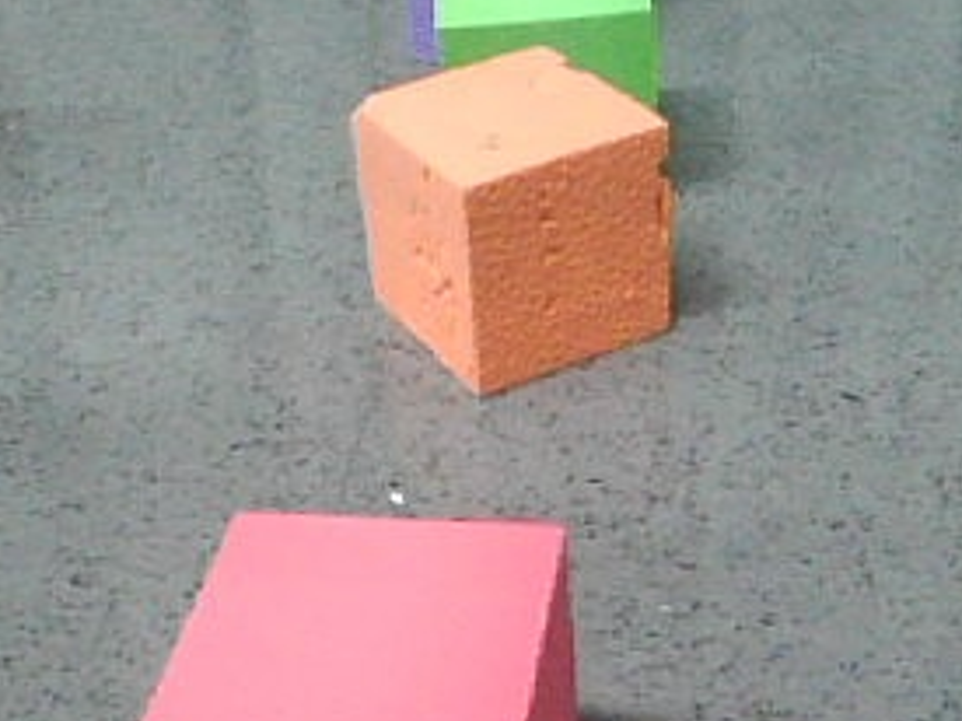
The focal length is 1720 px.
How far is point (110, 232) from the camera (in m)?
0.53
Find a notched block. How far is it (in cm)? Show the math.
Pixel: (515, 190)
Edge pixels: (483, 64), (562, 366)
Size in pixels = √((562 - 483)² + (366 - 64)²) = 312 px
Real size ≈ 8.2 cm
Depth = focal length · real size / size in pixels = 1720 · 8.2 / 312 = 45.2 cm
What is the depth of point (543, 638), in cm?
28.6
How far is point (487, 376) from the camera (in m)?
0.44
